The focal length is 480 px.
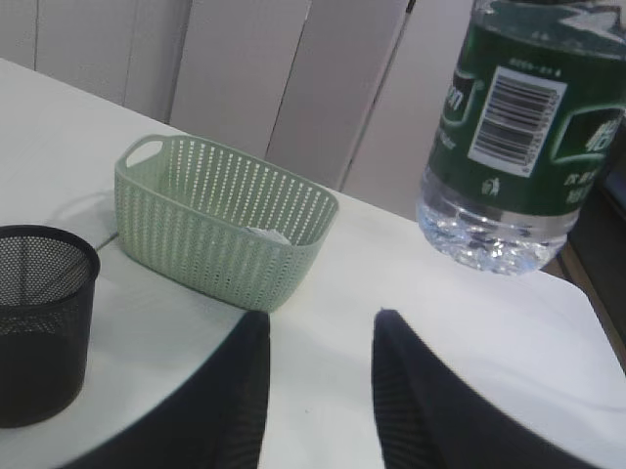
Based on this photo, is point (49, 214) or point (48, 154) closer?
point (49, 214)

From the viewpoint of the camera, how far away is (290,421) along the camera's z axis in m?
0.39

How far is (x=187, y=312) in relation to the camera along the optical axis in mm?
456

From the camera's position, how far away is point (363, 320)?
53.0 cm

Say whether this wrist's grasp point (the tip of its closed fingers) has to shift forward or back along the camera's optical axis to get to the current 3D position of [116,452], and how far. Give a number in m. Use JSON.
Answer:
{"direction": "back", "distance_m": 0.056}

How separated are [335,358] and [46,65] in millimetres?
1137

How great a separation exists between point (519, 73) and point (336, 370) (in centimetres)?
33.8

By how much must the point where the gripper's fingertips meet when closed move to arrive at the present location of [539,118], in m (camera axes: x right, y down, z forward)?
(0.084, -0.070, 0.065)

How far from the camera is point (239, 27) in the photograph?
1783 millimetres

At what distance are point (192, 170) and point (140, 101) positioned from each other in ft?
4.28

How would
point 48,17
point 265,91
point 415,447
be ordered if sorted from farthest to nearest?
point 265,91
point 48,17
point 415,447

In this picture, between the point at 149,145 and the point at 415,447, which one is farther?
the point at 149,145

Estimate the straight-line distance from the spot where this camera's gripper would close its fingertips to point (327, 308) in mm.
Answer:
413

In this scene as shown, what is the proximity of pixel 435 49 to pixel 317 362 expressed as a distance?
151.2cm

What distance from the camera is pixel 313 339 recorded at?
478 millimetres

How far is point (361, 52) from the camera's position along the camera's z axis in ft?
5.74

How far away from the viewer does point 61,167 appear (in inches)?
23.96

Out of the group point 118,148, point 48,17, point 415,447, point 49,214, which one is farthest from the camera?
point 48,17

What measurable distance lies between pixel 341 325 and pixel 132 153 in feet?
0.92

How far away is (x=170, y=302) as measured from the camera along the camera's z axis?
461mm

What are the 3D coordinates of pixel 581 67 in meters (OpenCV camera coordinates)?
(0.097, -0.054, 0.175)

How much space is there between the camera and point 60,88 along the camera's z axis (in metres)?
0.82

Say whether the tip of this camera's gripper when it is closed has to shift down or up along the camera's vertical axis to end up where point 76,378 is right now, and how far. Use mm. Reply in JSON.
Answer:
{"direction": "down", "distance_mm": 80}

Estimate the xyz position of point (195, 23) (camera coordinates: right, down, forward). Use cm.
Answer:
(-43.6, -72.2, 179.4)

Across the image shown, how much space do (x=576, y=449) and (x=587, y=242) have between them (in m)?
3.38

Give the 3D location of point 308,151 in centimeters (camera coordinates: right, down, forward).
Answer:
(-1.8, -27.4, 196.7)

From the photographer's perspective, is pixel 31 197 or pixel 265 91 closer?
pixel 31 197
